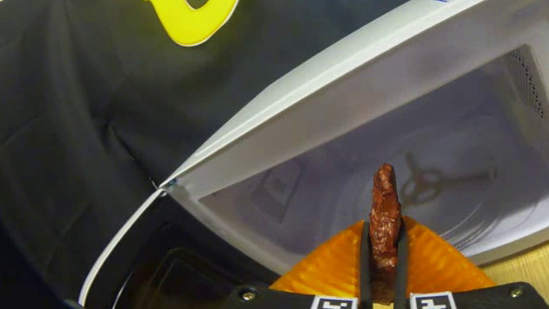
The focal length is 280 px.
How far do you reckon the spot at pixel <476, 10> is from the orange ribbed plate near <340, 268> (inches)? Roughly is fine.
5
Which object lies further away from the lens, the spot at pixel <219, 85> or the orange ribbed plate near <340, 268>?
spot at pixel <219, 85>
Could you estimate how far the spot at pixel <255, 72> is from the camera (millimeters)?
599
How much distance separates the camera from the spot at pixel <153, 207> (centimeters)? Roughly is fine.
21
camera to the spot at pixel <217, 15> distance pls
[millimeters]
557
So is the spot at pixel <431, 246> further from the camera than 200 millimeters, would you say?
No
